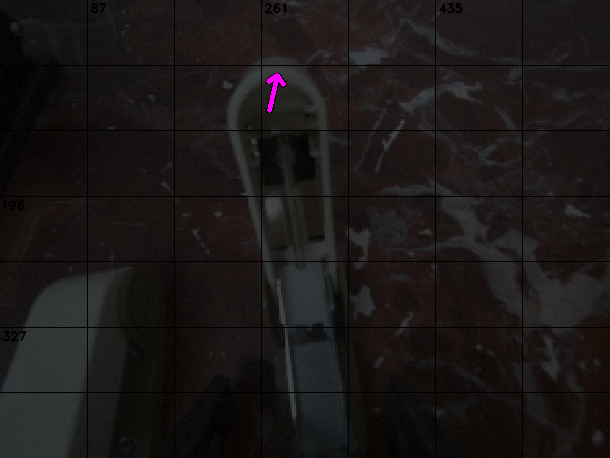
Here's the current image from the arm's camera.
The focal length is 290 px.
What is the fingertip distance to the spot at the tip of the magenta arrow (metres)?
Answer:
0.087 m
